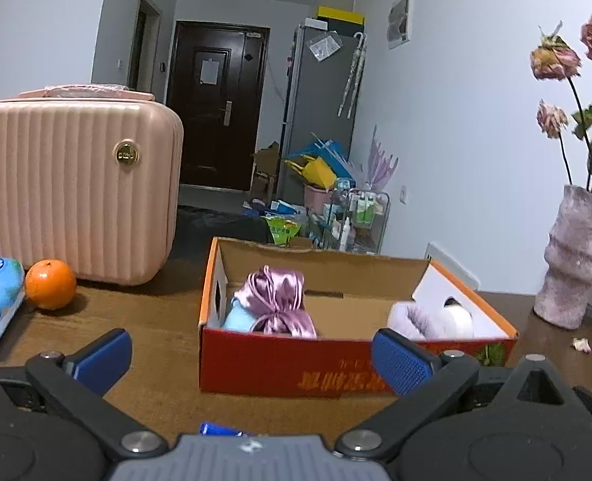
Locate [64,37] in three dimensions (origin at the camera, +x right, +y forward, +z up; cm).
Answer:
(-160.7, 203.3, 146.8)

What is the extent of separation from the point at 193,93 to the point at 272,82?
3.288 feet

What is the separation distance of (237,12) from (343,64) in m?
2.16

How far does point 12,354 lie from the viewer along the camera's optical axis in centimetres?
28.0

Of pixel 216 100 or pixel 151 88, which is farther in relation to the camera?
pixel 216 100

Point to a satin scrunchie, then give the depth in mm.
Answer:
[276, 304], 361 mm

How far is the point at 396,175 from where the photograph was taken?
2.03 m

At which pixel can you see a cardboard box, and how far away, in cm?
(280,364), 30.5 cm

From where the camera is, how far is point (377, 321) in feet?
1.64

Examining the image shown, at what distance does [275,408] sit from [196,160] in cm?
466.1

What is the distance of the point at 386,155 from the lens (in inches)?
87.22

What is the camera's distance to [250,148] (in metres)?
4.67

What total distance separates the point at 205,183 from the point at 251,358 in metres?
4.65

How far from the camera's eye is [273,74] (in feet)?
14.45

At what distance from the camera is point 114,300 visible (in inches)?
16.81

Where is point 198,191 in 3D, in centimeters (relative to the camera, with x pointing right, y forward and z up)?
(-122.4, 461.8, 62.5)

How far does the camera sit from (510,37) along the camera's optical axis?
3.322 feet

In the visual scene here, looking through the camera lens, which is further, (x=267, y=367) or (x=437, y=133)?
(x=437, y=133)

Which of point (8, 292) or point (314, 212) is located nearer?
point (8, 292)
